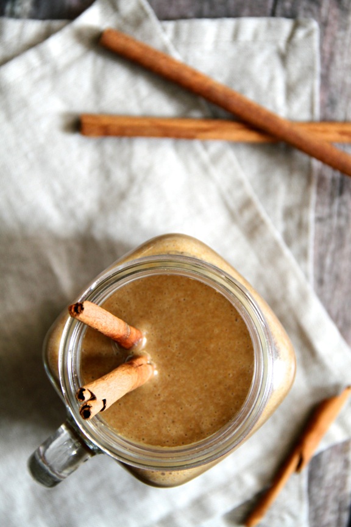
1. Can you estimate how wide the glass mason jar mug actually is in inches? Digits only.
3.0
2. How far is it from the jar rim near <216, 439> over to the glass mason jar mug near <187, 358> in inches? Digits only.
1.1
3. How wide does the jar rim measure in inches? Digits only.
2.9
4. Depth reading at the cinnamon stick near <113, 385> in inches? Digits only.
10.0
